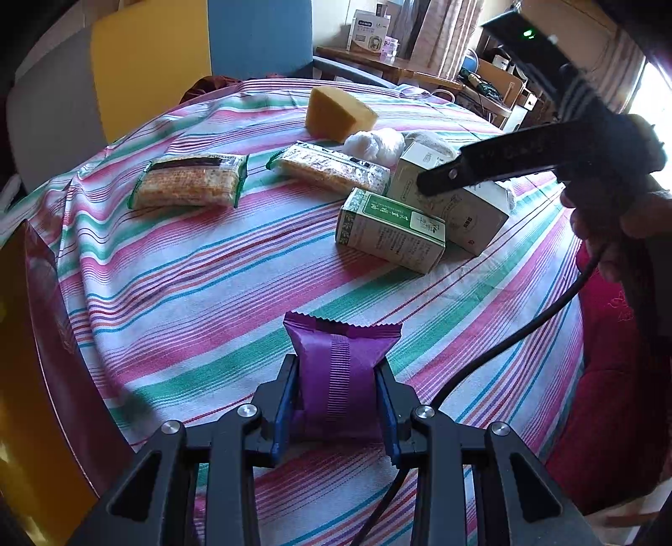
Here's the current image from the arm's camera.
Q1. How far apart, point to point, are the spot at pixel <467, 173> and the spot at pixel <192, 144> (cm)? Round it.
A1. About 28 centimeters.

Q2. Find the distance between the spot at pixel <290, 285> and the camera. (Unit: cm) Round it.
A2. The camera is 16 centimeters from the spot at pixel <290, 285>.

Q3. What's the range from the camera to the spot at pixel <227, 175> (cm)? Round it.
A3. About 17 centimeters.

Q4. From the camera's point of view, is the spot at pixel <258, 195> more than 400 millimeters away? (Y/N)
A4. N

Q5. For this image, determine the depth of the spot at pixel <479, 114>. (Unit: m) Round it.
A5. Depth: 1.37 meters.

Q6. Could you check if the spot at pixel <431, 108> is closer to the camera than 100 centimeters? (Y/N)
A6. Y

